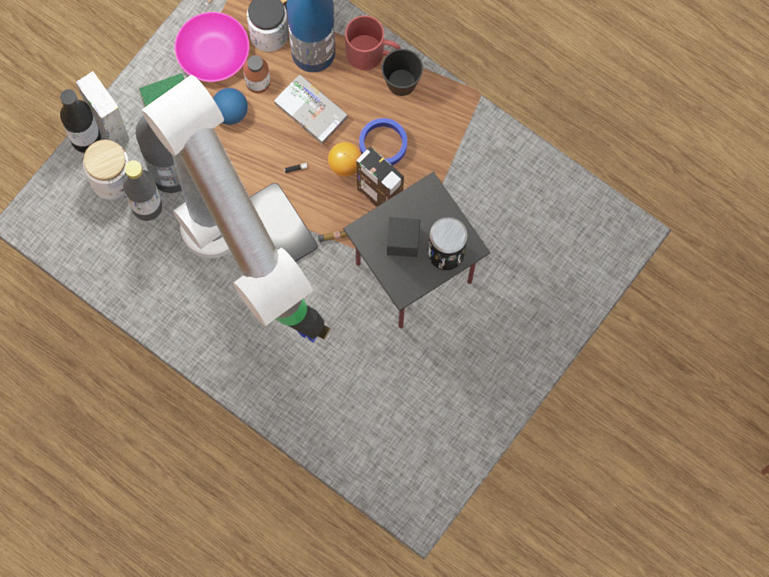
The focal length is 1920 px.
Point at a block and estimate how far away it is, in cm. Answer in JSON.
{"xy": [403, 237], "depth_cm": 345.1}
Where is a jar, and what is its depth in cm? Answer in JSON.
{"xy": [267, 24], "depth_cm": 372.3}
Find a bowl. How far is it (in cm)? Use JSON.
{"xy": [212, 46], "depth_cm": 383.4}
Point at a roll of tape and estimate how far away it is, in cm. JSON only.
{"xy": [389, 125], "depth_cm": 378.2}
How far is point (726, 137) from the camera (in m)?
4.46
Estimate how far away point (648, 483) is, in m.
4.24
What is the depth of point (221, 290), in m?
3.71
